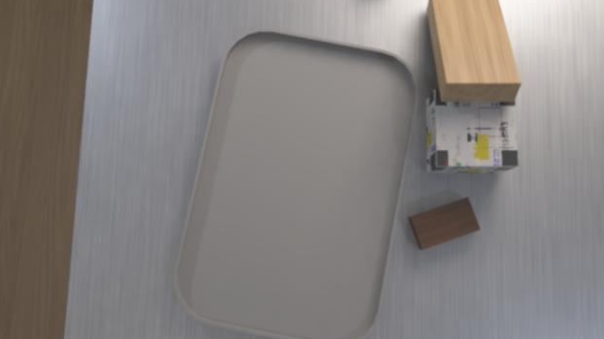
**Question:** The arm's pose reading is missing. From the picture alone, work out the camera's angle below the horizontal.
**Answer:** 82 deg

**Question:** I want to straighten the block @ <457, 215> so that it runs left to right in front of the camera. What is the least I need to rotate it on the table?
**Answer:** 19 deg

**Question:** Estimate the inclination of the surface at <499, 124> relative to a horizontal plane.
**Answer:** 0 deg

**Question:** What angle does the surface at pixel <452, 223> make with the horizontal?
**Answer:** 0 deg

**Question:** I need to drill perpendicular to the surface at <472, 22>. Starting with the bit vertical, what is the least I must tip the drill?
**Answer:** 27 deg

